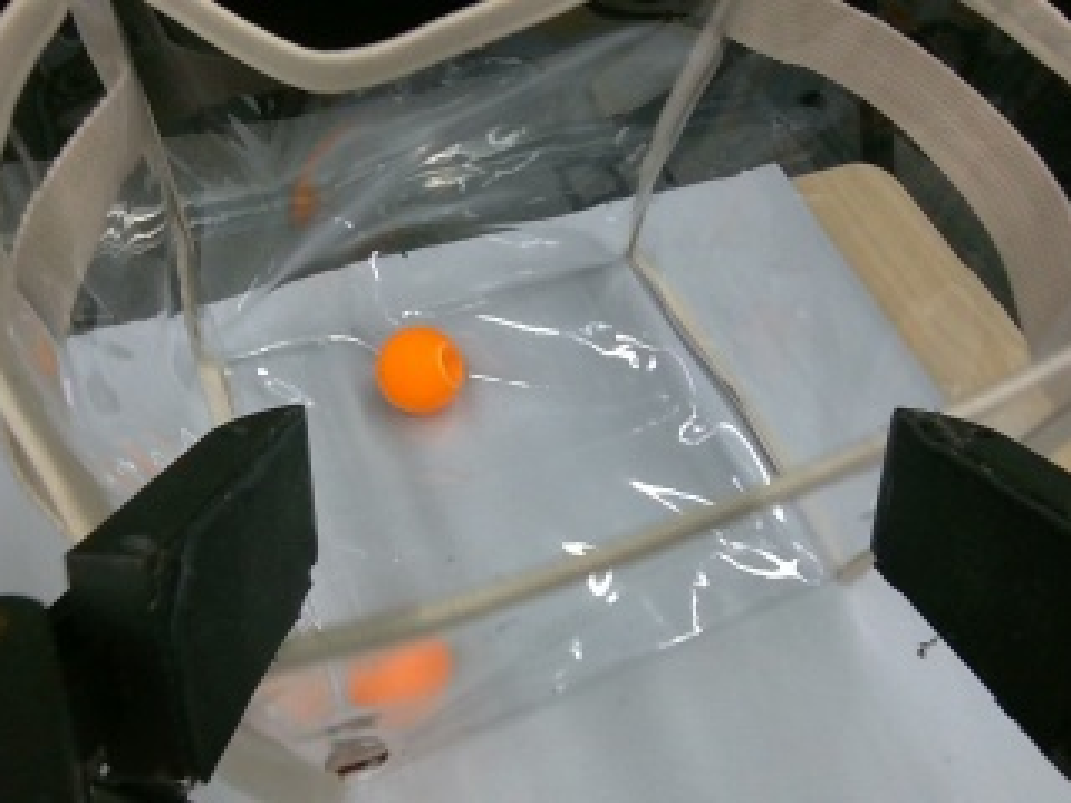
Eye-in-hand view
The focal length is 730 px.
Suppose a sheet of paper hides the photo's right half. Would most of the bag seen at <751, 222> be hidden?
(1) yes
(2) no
1
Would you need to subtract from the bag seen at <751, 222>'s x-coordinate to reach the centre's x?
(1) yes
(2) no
1
